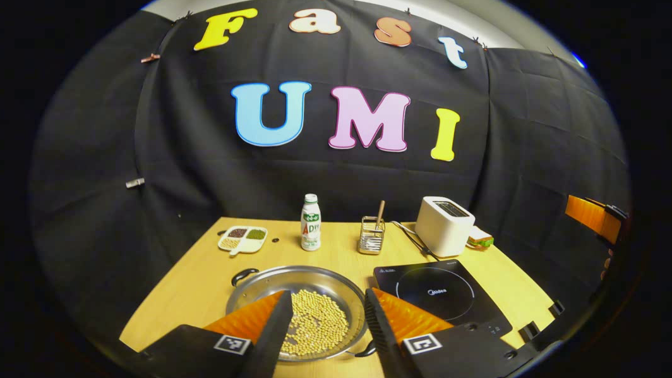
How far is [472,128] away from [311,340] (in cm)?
121.7

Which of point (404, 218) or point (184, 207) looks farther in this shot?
point (404, 218)

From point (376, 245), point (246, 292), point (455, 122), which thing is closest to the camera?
point (246, 292)

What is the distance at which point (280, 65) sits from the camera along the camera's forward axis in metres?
0.69

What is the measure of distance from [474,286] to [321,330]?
38.9 cm

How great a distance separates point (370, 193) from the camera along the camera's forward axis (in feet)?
2.96

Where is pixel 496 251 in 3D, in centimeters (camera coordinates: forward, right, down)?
(56.8, 63.4, 26.3)

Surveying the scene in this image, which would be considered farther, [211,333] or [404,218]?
[404,218]

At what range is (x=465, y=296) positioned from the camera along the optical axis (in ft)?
1.11

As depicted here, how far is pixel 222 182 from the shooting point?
2.516 feet

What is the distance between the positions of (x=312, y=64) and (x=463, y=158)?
92.0 cm

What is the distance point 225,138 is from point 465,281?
3.287 ft

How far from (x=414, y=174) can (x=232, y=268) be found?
0.87 metres

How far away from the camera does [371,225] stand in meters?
0.68

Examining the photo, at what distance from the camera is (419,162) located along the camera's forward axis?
905 millimetres

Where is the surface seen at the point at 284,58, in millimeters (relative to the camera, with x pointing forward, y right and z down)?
(688, -214, -650)

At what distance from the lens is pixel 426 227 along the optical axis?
2.202 ft

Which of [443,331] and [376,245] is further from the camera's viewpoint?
[376,245]

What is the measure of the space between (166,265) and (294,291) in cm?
85.8

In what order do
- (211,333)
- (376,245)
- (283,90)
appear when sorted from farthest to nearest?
(283,90)
(376,245)
(211,333)

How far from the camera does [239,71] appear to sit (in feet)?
2.18

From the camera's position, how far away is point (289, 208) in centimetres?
86.3

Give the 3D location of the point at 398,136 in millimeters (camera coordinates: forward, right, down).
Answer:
(848, 278, -265)
